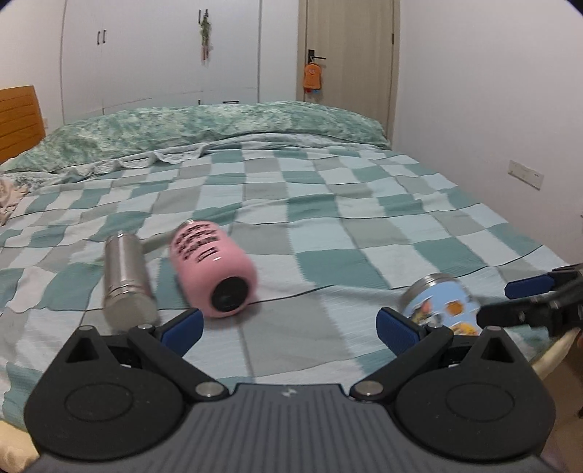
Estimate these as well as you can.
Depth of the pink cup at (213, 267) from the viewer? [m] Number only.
0.259

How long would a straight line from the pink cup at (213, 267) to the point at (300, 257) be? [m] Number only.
0.166

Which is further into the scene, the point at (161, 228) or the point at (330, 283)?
point at (161, 228)

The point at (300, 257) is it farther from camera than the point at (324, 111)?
nope

